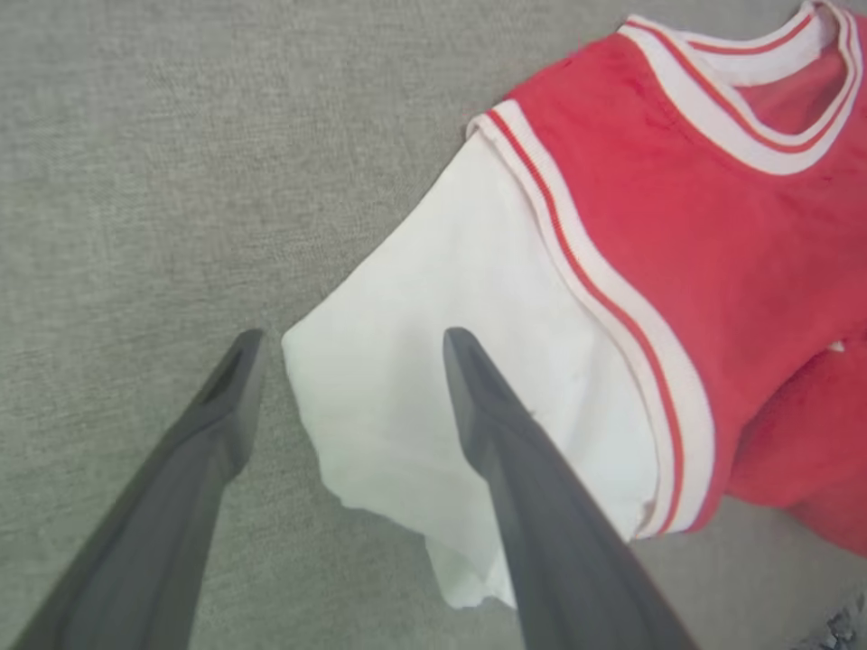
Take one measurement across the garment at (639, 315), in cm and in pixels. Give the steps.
Actual span ≈ 17.7 cm
Edge pixels: (590, 44), (678, 530)
Span in pixels = √((678 - 590)² + (530 - 44)²) = 494 px
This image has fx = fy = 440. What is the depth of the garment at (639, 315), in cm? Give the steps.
Depth = focal length · actual span / span in pixels = 440 · 17.7 / 494 = 15.8 cm
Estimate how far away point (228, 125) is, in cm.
13.2
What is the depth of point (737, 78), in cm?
18.6
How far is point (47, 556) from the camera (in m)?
0.107
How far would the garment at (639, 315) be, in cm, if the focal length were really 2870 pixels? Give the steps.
Depth = focal length · actual span / span in pixels = 2870 · 17.7 / 494 = 102.8 cm
